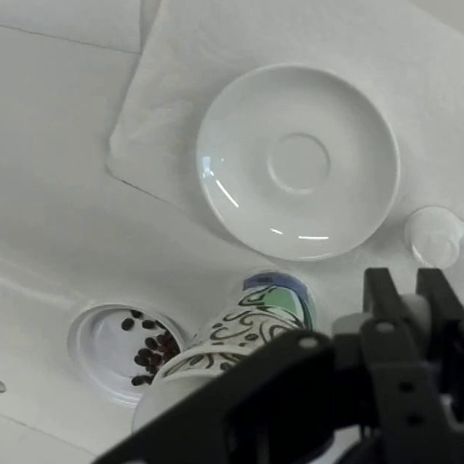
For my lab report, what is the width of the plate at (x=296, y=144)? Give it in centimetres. Looks like 12.2 centimetres.
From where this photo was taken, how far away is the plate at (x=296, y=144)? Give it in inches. The depth is 12.9 inches.
